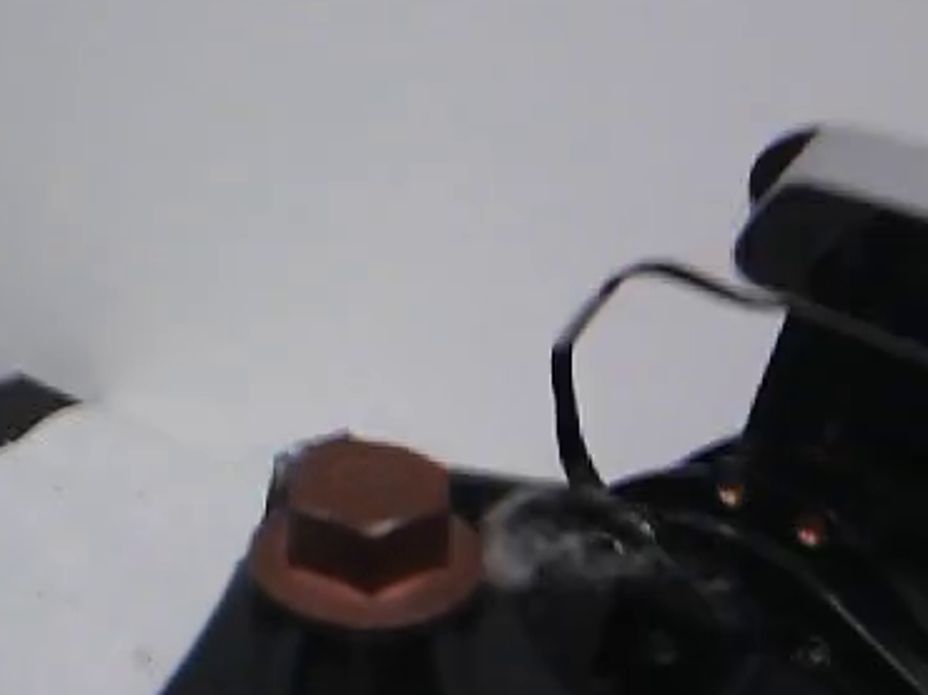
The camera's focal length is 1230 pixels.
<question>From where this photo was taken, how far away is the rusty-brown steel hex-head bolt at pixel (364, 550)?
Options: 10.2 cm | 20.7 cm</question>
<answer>10.2 cm</answer>
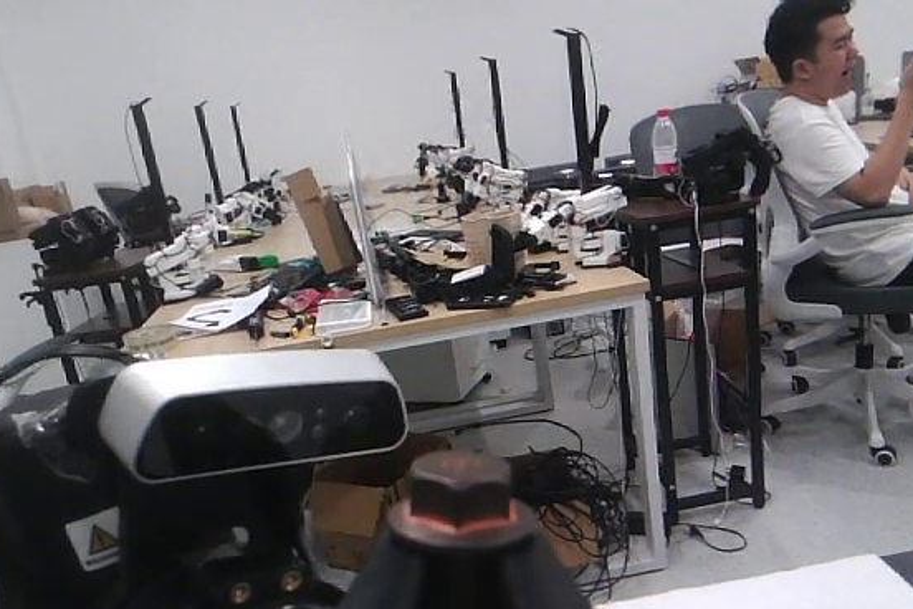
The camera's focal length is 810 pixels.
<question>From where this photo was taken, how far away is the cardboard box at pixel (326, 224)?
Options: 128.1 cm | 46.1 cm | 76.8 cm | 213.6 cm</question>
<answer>213.6 cm</answer>
